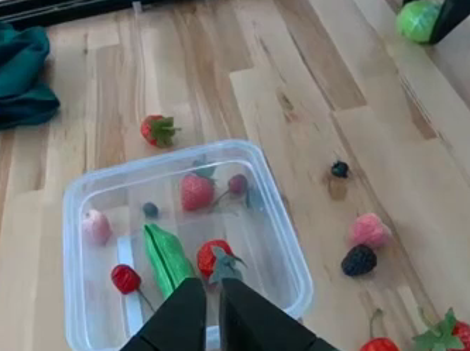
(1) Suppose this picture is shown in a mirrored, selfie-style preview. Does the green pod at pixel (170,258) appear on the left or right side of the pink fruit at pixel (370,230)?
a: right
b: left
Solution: a
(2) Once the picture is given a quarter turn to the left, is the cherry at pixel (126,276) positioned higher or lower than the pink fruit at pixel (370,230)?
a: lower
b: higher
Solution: a
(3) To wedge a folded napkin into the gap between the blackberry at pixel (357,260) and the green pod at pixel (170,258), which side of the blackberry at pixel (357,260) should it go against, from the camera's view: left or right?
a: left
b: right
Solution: a
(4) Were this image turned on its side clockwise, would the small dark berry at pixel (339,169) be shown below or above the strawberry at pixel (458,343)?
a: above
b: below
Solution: a
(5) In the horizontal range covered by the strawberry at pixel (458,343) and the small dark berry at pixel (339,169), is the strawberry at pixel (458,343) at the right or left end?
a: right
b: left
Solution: a
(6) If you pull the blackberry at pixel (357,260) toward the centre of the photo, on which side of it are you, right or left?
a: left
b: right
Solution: a
